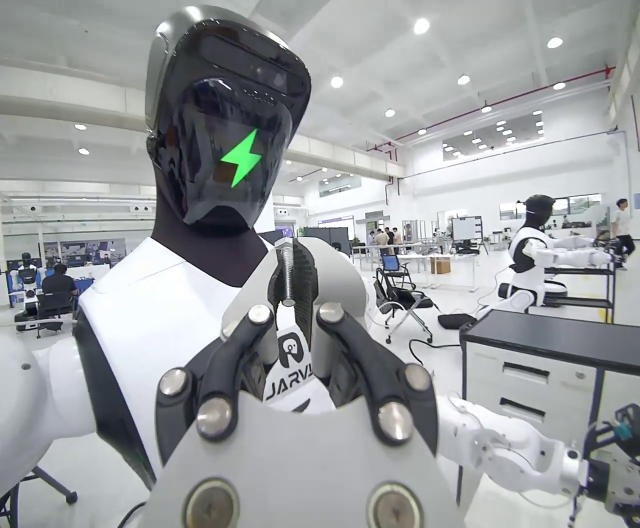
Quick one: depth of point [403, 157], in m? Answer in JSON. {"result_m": 7.70}
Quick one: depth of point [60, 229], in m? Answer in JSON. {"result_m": 5.38}
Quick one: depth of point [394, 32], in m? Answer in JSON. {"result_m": 3.69}
